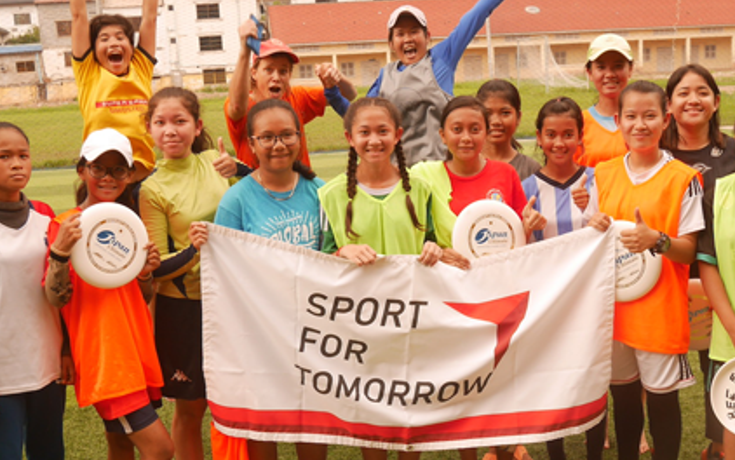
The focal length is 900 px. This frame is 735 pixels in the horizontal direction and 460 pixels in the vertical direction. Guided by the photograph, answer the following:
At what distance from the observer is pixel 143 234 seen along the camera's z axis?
328 centimetres

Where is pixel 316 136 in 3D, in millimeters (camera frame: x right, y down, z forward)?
(-1230, -2263, 22313)

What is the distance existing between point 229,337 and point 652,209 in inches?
68.1

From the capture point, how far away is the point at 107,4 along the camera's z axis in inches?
1895

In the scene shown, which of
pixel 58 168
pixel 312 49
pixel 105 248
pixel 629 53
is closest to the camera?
pixel 105 248

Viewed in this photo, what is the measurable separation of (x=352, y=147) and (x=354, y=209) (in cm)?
24

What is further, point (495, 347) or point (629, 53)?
point (629, 53)

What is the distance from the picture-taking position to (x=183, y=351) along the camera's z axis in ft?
12.0

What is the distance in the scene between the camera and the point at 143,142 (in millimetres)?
4325

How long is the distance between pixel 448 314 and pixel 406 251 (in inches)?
11.9

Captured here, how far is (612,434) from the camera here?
15.2 feet

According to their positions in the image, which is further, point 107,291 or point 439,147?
point 439,147

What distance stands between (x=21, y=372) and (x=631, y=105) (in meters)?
2.46

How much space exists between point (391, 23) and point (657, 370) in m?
2.23

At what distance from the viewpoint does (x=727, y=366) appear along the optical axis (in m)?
3.24

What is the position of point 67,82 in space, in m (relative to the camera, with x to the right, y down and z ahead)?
(-11.71, -5.72, 36.57)

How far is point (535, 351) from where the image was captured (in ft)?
11.6

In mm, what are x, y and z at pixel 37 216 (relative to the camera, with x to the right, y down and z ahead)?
(-1197, -43, 3382)

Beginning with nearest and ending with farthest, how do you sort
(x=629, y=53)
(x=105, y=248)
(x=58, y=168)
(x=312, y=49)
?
1. (x=105, y=248)
2. (x=629, y=53)
3. (x=58, y=168)
4. (x=312, y=49)

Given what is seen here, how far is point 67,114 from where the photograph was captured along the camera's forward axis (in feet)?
98.8

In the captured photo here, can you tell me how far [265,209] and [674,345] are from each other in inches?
66.4

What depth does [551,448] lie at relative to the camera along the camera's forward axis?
3993 mm

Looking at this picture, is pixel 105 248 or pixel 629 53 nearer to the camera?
pixel 105 248
